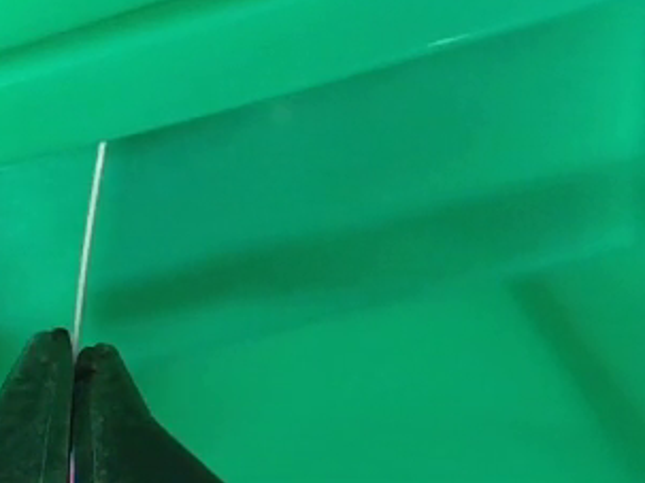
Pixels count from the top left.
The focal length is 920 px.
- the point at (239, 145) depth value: 18.3cm
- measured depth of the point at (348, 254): 20.3cm
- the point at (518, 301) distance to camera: 20.6cm
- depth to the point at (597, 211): 20.7cm
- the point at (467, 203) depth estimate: 20.4cm
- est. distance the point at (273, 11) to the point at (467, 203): 12.0cm
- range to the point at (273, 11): 8.9cm
